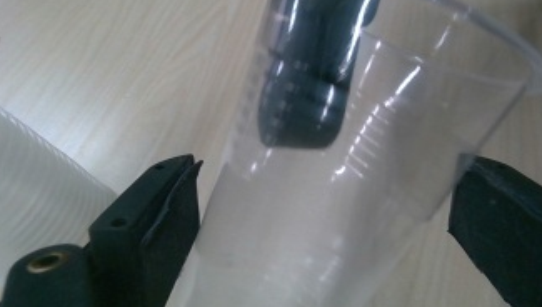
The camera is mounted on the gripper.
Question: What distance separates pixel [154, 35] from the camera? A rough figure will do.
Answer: 317mm

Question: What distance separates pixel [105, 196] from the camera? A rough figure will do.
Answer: 216mm

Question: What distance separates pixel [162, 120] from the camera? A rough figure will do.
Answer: 253mm

